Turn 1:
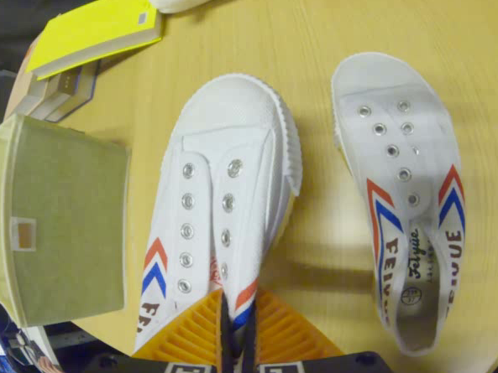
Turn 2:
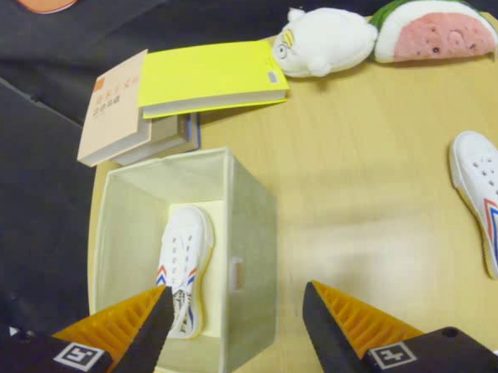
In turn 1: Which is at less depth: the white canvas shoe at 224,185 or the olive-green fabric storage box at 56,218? The nearer one is the white canvas shoe.
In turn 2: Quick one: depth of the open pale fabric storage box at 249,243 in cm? Roughly 28.6 centimetres.
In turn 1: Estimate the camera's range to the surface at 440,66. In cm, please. About 17.7 centimetres from the camera.
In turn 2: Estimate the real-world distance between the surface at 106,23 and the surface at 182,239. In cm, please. Around 61.2 centimetres, point to point.
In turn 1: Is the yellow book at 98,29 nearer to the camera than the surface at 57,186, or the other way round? Looks like the surface at 57,186.
